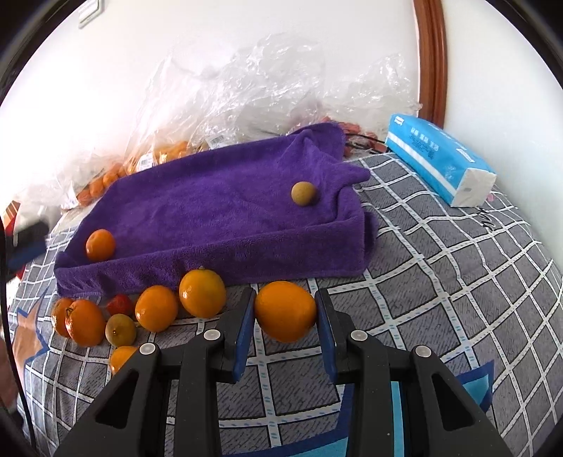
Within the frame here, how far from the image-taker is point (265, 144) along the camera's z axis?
0.288 meters

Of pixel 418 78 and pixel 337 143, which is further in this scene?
pixel 418 78

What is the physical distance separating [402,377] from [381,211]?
0.171 metres

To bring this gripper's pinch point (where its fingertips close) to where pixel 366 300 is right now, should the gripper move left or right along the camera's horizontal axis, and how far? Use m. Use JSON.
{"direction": "right", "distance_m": 0.054}

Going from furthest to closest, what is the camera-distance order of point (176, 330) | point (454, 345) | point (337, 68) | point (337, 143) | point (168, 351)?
1. point (337, 68)
2. point (337, 143)
3. point (176, 330)
4. point (454, 345)
5. point (168, 351)

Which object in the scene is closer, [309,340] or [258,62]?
[309,340]

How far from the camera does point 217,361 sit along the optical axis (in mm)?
65

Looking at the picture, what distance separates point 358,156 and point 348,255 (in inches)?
8.00

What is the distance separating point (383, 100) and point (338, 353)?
432mm

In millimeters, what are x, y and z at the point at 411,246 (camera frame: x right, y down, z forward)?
(101, 5, 153)

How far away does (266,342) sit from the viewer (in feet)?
0.408

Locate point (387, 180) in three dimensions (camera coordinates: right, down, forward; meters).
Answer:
(0.123, -0.072, 0.236)

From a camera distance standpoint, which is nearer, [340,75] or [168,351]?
[168,351]

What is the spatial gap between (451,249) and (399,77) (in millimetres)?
349

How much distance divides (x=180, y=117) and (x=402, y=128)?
37.7 cm

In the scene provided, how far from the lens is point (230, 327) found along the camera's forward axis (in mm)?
80

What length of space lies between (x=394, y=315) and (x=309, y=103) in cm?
29.9

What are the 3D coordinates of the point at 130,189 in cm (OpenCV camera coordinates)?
(-24.7, -8.0, 27.3)

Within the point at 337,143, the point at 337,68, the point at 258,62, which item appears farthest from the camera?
the point at 337,68

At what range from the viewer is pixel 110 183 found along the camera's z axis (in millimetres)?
343

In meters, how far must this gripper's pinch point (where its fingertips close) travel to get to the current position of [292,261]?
0.029

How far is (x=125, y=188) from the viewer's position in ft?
0.886

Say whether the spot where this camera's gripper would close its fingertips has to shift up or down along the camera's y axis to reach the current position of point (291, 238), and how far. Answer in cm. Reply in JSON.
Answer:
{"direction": "up", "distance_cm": 3.7}

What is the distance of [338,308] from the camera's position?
13.6 cm

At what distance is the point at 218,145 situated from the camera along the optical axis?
0.315 meters

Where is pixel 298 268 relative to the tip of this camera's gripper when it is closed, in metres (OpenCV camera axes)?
(0.008, -0.017, 0.020)

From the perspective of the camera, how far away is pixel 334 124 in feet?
0.920
